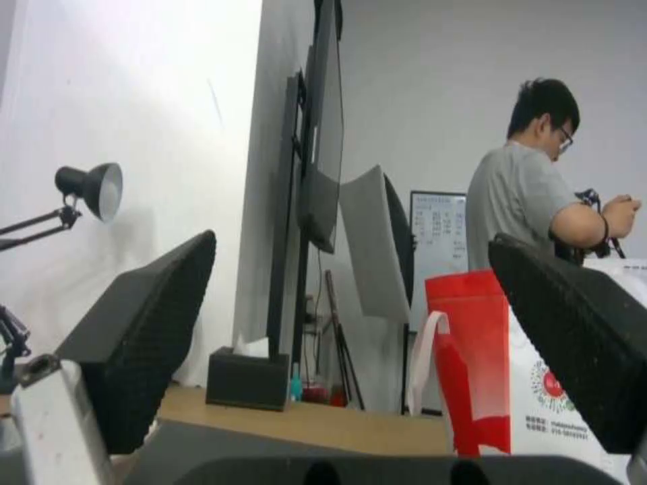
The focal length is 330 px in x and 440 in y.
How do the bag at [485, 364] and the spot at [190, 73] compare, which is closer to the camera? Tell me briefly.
the bag at [485, 364]
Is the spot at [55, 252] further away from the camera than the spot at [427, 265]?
no
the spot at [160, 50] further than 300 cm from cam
no
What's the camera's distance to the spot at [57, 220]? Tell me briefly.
Looks like 102.9 cm.
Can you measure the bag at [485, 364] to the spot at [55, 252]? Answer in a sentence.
It's about 123.2 cm.
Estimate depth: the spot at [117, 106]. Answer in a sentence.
It's about 105.8 cm away.
